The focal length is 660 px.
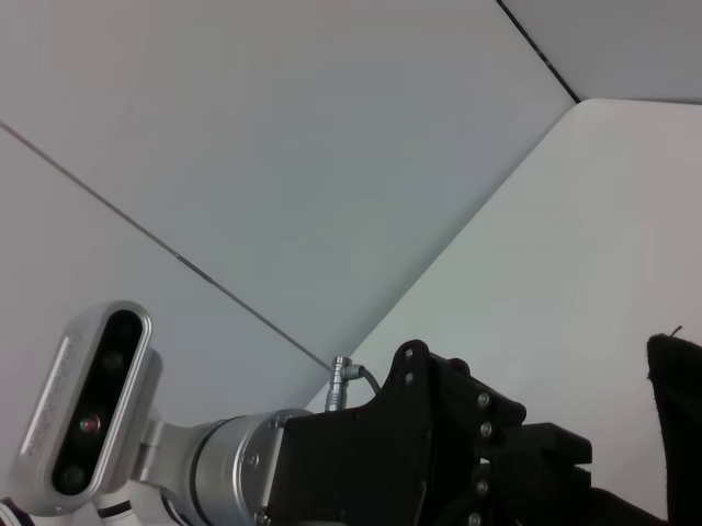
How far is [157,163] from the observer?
2.021 ft

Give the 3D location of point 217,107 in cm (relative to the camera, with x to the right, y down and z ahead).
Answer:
(-13.1, -14.6, 62.0)

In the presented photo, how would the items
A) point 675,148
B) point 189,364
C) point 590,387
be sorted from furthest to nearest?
point 189,364 → point 675,148 → point 590,387

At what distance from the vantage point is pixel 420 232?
731mm

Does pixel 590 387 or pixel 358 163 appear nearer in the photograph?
pixel 590 387

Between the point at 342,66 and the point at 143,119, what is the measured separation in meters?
0.195

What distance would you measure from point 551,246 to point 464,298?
9.9 centimetres

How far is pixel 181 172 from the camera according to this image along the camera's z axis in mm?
625

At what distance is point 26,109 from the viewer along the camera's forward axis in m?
0.568

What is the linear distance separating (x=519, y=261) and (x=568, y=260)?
59mm

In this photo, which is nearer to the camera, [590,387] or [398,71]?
[590,387]

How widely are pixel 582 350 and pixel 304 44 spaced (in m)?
0.372

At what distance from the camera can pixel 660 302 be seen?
480 millimetres

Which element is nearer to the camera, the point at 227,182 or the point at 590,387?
the point at 590,387

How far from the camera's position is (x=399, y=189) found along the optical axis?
707 mm

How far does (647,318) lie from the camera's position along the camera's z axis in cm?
48.0

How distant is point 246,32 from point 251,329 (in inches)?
11.54

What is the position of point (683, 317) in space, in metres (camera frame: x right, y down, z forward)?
(0.222, 0.036, 0.458)

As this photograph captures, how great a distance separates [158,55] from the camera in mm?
590

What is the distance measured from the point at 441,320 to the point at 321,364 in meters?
0.155

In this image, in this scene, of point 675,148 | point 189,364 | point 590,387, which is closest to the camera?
point 590,387

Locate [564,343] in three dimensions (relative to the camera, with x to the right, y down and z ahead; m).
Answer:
(0.161, 0.062, 0.522)

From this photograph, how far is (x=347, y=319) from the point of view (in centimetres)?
73.1
